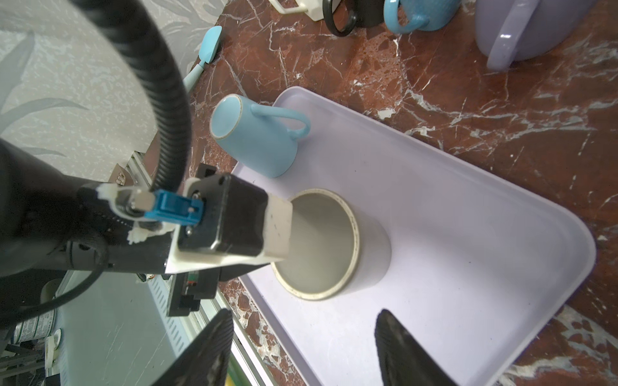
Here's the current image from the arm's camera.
In the photo, does the light-blue mug located at x=252, y=134 lie right or left of the handle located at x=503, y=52?

left

Where the grey ceramic mug located at x=522, y=28 is the reference, is the light-blue mug located at x=252, y=134 right or left of it in the photo?

left

Does sliding the grey ceramic mug located at x=522, y=28 across to the light-blue mug located at x=252, y=134 bring it closer to the camera or take it farther from the camera?

farther

With the camera as the reference point, is the handle closer or farther than the light-blue mug located at x=252, y=134?

closer

